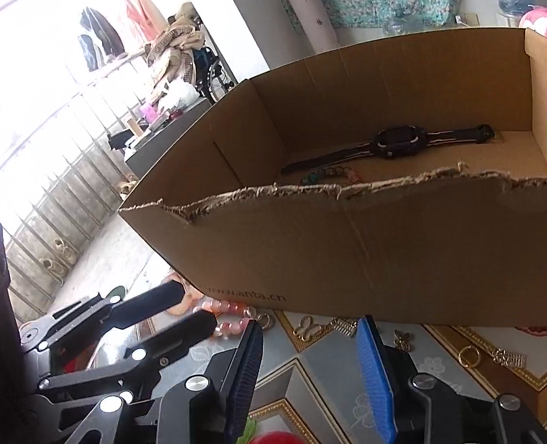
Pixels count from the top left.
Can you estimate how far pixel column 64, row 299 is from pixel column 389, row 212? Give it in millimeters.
About 2303 mm

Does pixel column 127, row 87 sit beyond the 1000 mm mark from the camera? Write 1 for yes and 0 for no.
1

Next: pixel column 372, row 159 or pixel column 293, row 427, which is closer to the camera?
Pixel column 293, row 427

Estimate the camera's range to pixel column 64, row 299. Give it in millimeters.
About 1709 mm

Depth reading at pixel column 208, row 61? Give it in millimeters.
About 1946 mm

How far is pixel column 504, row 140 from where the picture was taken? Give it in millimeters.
About 220 mm

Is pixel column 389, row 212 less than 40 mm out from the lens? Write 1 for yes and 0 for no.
0

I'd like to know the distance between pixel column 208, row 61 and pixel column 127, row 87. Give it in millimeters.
About 909 mm

